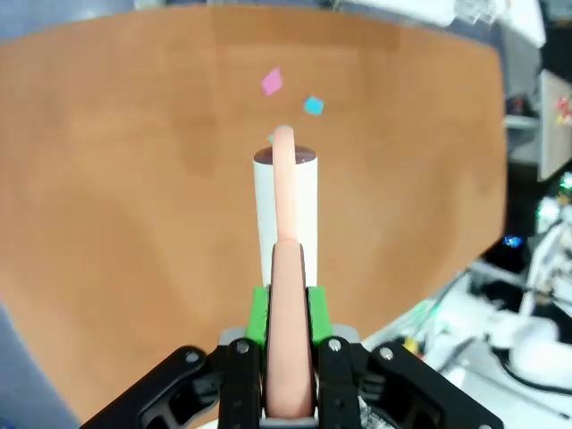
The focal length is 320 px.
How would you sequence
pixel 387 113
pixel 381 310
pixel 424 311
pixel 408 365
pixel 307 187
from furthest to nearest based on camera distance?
pixel 424 311 → pixel 381 310 → pixel 387 113 → pixel 307 187 → pixel 408 365

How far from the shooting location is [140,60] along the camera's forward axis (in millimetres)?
300

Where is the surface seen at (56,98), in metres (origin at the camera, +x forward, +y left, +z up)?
(0.261, 0.237, 0.125)

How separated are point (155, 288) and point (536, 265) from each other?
2.042m

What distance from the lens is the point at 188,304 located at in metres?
0.389

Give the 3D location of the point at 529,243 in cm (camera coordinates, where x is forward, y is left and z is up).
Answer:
(156.4, -147.6, -14.4)

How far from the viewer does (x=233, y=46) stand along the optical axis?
351mm

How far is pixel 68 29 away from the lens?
24.6 cm

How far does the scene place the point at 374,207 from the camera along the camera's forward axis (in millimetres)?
531

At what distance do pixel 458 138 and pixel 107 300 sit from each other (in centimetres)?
72.3

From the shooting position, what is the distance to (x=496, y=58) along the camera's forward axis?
710mm

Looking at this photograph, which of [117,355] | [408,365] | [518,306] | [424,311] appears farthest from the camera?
[518,306]

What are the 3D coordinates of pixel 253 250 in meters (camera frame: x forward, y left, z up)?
(0.424, 0.042, -0.041)

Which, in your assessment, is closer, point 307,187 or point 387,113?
point 307,187

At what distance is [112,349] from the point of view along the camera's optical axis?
344 mm

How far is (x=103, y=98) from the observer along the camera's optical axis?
0.947 feet

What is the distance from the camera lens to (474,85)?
65.2cm

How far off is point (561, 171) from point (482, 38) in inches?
53.10

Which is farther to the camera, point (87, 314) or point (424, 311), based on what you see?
point (424, 311)

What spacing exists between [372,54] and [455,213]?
423mm

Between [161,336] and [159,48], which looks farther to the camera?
[161,336]

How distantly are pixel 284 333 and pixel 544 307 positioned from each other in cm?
261.5

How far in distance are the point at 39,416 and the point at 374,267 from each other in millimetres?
1535
